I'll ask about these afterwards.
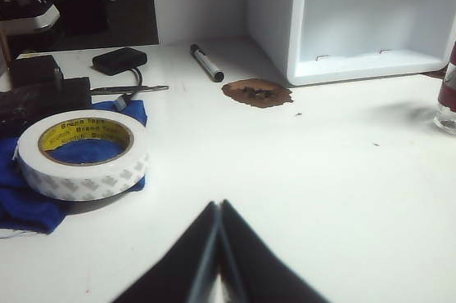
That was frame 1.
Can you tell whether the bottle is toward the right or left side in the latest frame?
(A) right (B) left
A

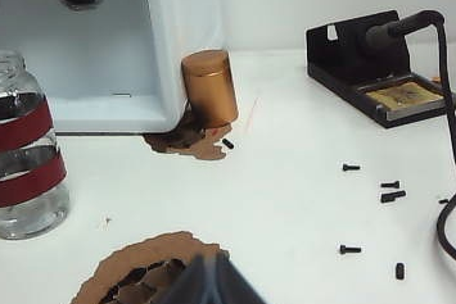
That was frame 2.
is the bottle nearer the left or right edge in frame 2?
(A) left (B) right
A

